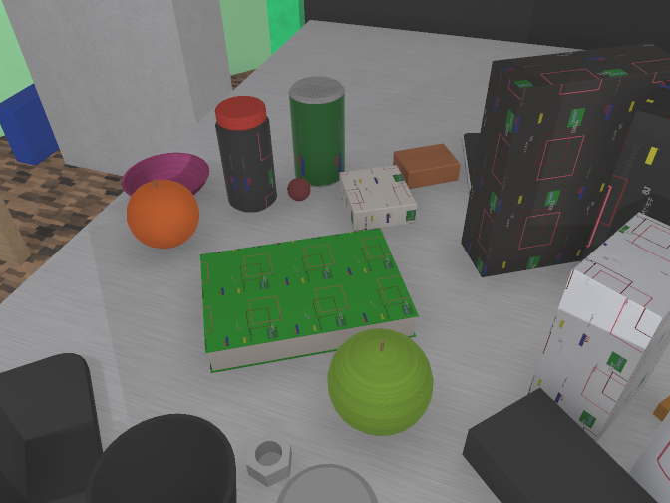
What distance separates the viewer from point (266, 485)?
426 mm

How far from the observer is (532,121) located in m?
0.475

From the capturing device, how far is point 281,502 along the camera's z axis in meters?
0.285

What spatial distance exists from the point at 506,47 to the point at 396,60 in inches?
8.37

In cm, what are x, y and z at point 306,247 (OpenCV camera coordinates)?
(-3.0, -0.5, 58.9)

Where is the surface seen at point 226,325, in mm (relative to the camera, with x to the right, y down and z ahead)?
(-98, 67, 509)

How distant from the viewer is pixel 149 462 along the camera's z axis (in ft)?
1.209

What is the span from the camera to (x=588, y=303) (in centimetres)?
37.9

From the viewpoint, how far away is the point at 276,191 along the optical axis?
0.693 metres

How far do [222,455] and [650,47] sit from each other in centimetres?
49.5

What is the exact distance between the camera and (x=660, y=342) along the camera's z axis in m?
0.405

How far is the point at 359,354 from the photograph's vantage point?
1.398 feet

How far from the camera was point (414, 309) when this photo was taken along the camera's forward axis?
0.521 meters

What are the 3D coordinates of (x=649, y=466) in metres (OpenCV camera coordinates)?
(0.213, 0.146, 0.386)

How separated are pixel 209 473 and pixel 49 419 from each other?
171 mm

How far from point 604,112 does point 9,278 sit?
6.262 ft

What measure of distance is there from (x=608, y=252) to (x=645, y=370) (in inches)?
4.39

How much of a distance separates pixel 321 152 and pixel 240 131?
0.114 metres
